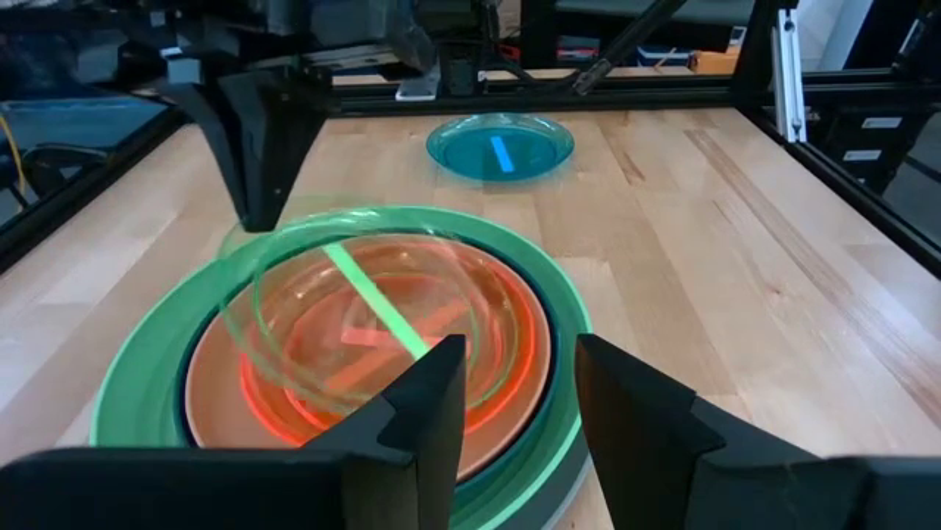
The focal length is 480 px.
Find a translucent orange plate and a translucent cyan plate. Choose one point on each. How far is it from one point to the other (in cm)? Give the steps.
Translucent orange plate: pixel (269, 399), depth ≈ 23.2 cm
Translucent cyan plate: pixel (497, 147), depth ≈ 51.0 cm
Difference across the image ≈ 23.1 cm
Depth difference = 51.0 - 23.2 = 27.8 cm
Straight-line distance = √(difference across the image² + depth difference²) = √(23.1² + 27.8²) = 36.1 cm
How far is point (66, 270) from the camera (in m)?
0.365
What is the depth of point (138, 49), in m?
0.230
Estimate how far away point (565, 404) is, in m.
0.215
